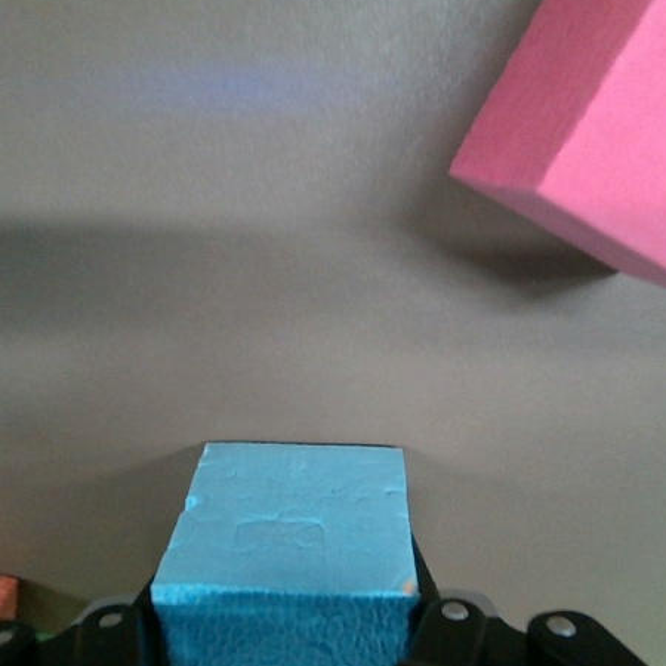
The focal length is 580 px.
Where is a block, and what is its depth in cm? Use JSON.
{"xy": [283, 589], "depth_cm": 11.6}
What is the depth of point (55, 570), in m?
0.185
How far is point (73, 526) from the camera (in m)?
0.179
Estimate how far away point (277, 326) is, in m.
0.161
